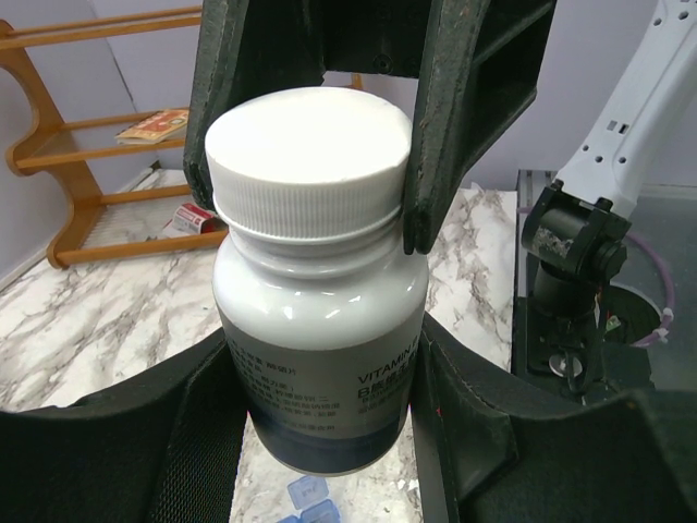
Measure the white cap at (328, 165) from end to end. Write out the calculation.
Actual span ≈ 3.3 cm
Edges: (209, 165), (404, 165)
Apparent span = 404 - 209 = 195 px
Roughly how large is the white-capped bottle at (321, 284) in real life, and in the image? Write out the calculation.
Actual span ≈ 9.8 cm
Edges: (299, 88), (342, 472)
Apparent span = √((342 - 299)² + (472 - 88)²) = 386 px
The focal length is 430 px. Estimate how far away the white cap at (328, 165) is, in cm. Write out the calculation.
Distance = focal length · actual span / apparent span = 430 · 3.3 / 195 = 7.3 cm
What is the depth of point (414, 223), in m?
0.076
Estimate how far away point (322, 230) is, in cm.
7.1
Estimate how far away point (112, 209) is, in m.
0.759
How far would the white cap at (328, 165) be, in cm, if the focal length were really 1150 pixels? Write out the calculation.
Distance = focal length · actual span / apparent span = 1150 · 3.3 / 195 = 19.5 cm
